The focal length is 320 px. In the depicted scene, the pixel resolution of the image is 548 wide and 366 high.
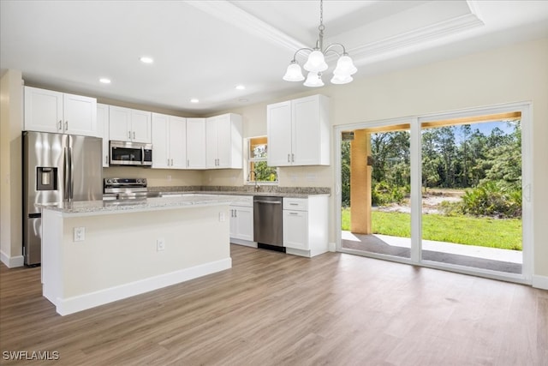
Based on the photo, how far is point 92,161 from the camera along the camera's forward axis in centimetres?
473

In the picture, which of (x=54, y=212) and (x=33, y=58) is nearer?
(x=54, y=212)

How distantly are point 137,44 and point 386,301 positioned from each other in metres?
3.66

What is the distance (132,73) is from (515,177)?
193 inches

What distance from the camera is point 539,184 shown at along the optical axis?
3.31m

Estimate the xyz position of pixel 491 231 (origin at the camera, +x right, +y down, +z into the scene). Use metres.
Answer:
(2.57, 0.58, 3.73)

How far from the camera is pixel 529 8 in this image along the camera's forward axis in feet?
8.88

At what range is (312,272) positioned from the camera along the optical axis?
12.8 feet

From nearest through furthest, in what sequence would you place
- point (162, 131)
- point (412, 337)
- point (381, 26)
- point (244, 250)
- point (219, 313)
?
point (412, 337)
point (219, 313)
point (381, 26)
point (244, 250)
point (162, 131)

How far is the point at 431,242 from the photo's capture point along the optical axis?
4172mm

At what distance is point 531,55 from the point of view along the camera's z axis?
3342 millimetres

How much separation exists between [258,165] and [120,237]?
3.53 metres

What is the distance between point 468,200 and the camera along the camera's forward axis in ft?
12.7

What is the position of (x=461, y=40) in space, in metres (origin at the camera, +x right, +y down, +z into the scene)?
(1.97, -1.49, 3.32)

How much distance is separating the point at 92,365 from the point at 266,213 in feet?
11.0

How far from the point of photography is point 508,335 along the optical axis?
7.57 feet

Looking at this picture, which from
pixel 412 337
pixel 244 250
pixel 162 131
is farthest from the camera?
pixel 162 131

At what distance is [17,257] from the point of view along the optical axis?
4.21 metres

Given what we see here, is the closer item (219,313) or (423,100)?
(219,313)

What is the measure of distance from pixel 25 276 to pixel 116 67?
9.11 feet

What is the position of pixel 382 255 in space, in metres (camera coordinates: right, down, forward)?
(1.54, 1.02, 4.50)

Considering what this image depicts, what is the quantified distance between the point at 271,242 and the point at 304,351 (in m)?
2.92

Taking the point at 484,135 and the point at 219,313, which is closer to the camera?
the point at 219,313
